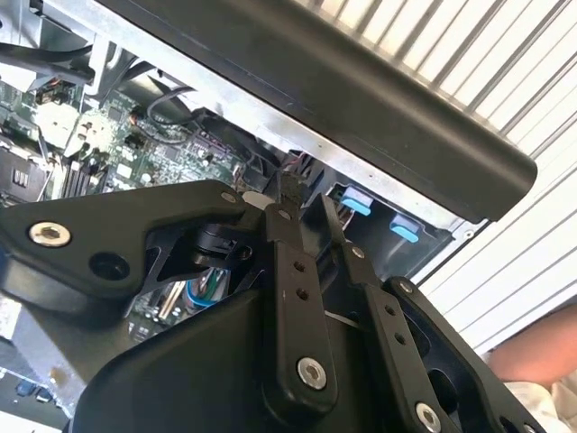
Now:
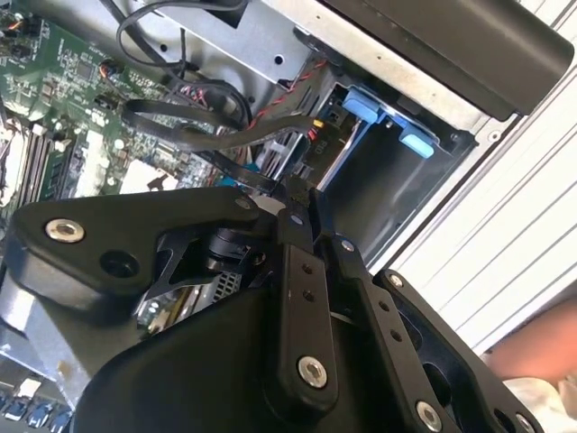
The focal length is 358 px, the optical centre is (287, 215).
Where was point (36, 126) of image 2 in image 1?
[74, 163]
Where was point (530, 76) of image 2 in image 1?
[499, 193]
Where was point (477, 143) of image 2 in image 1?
[454, 238]
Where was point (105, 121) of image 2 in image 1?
[134, 156]
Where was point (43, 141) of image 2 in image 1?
[79, 174]
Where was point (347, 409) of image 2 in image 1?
on the gripper
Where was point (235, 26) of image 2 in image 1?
hidden
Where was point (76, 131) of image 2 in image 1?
[107, 163]
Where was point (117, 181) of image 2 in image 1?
hidden
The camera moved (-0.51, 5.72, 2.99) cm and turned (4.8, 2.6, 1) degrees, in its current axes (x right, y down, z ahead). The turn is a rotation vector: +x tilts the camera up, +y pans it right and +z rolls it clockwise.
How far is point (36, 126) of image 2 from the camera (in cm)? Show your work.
Same point in image 1: (74, 163)
Lens distortion: small
Without the rotation = (74, 163) rotated by (-4.8, -2.6, -1) degrees = (53, 196)
Disparity in y = 196 − 126 = 70 px
Pixels from centre = 196 − 215 = -19 px
Depth = (focal length × move down − pixels from centre × move ahead) / disparity = (358 × 5.72 − (-19) × 2.99) / 70 = (2047.76 − (-56.81)) / 70 = 2104.57 / 70 = 30.1 cm
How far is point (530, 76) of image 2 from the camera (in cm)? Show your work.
Same point in image 1: (499, 193)
Lens distortion: small
Without the rotation = (499, 193) rotated by (-4.8, -2.6, -1) degrees = (477, 220)
Disparity in y = 220 − 76 = 144 px
Pixels from centre = 220 − 215 = 5 px
Depth = (focal length × move down − pixels from centre × move ahead) / disparity = (358 × 5.72 − 5 × 2.99) / 144 = (2047.76 − 14.95) / 144 = 2032.81 / 144 = 14.1 cm
